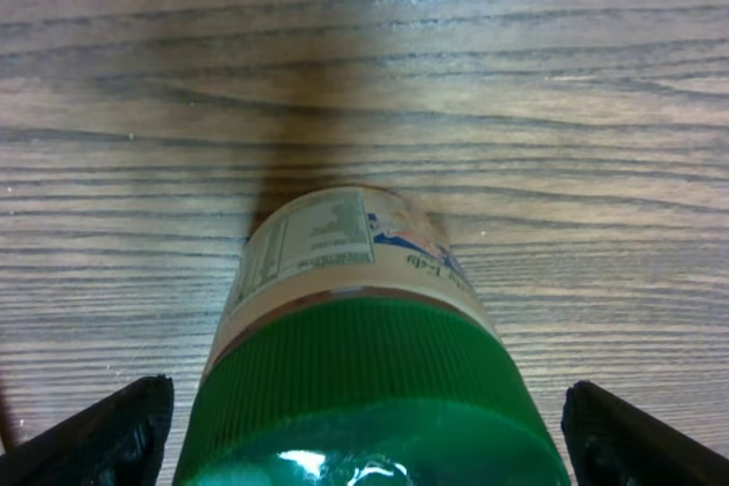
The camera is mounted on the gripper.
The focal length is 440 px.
Give the straight-line distance between the green lid seen at (367, 407) and the tool tip. Round it. Don't use digits. Answer: Three centimetres.
